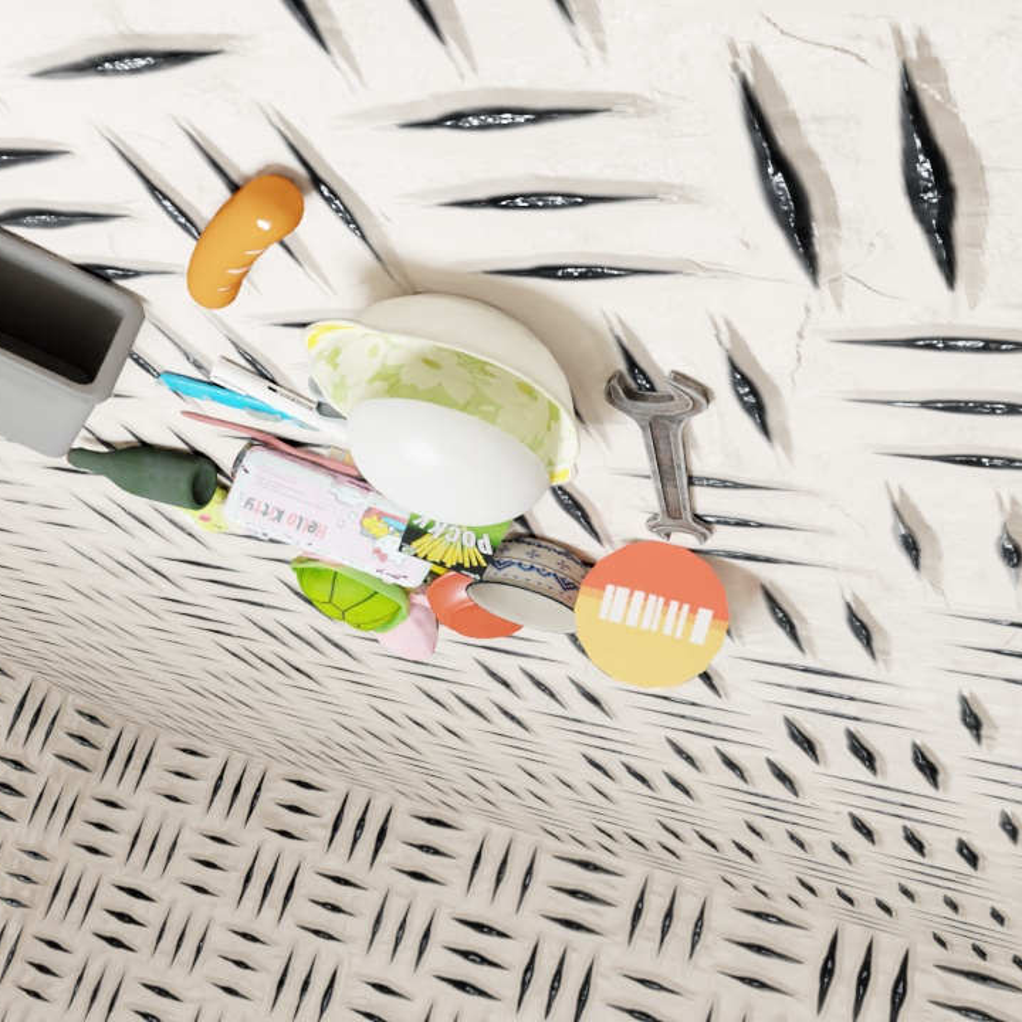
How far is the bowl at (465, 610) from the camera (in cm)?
130.7
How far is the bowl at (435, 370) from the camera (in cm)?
87.3
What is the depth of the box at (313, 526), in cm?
120.1
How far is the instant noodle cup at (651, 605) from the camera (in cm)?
113.9
